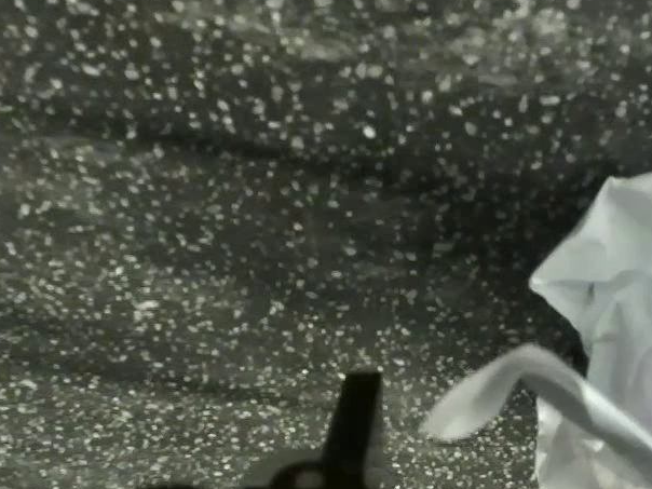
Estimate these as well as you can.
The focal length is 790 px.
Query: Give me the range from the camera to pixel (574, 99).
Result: The camera is 14.3 centimetres from pixel (574, 99).
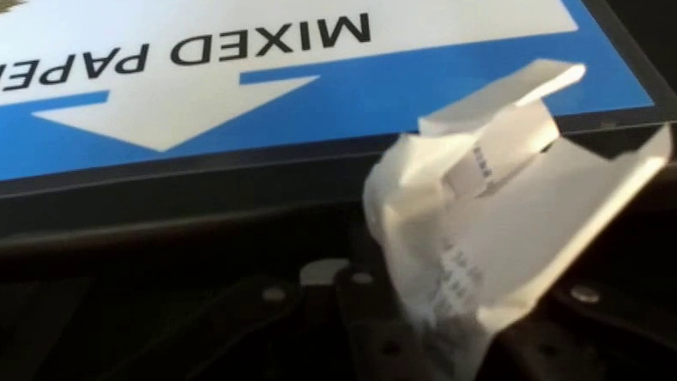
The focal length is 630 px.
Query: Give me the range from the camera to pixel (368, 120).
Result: The camera is 19.6 centimetres from pixel (368, 120).
